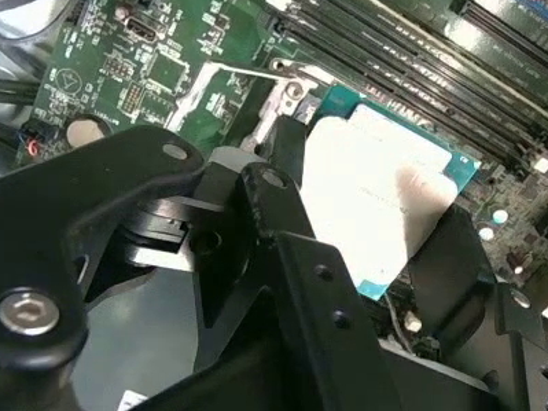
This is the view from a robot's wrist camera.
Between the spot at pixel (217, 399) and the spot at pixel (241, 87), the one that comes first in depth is the spot at pixel (217, 399).
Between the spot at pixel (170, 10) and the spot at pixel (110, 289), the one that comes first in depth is the spot at pixel (110, 289).
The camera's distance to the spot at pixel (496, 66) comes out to 25.4 cm.
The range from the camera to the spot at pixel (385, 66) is 25.7 cm.
